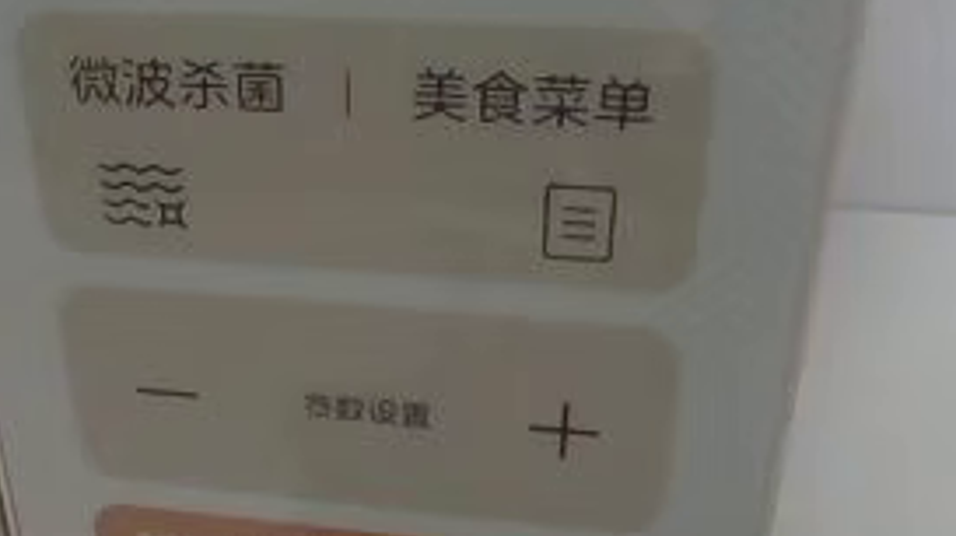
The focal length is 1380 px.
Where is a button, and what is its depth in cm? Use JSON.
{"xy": [488, 418], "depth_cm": 13.0}
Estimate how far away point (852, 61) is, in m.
0.105
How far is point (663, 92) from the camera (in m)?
0.109
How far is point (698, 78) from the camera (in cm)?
10.8
